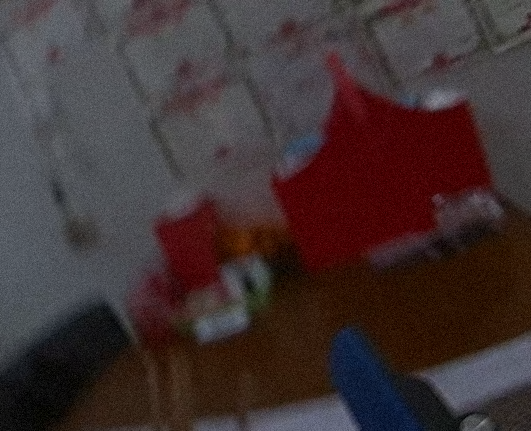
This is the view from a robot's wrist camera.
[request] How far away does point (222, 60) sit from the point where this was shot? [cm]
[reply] 103.5 cm
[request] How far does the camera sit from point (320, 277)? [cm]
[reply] 91.1 cm
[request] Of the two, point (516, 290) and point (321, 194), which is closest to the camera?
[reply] point (516, 290)
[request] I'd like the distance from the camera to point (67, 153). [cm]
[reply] 114.5 cm
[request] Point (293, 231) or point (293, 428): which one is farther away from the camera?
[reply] point (293, 231)
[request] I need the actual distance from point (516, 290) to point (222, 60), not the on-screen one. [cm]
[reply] 78.4 cm
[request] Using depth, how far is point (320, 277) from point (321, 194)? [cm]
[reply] 15.9 cm
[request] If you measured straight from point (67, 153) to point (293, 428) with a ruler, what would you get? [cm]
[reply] 94.3 cm
